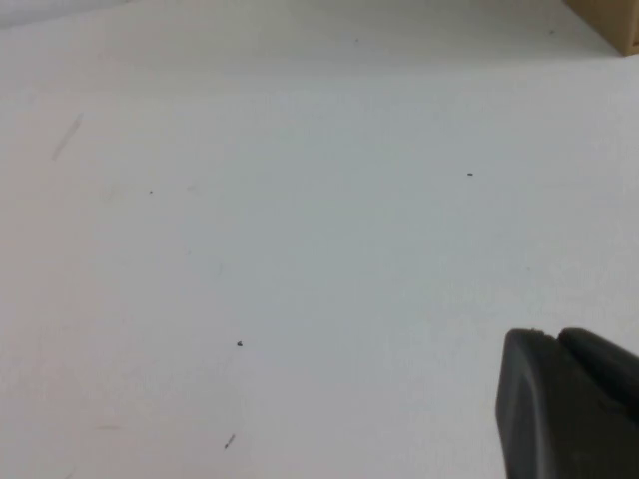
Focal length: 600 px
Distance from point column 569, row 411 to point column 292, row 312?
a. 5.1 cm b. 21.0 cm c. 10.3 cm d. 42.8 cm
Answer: b
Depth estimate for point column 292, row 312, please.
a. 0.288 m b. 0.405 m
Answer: a
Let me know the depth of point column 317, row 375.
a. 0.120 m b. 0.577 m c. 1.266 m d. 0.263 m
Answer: d
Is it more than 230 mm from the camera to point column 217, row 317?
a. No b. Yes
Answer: b
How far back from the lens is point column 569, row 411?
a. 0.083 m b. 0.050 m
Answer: a
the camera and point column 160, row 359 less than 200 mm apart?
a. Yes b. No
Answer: b
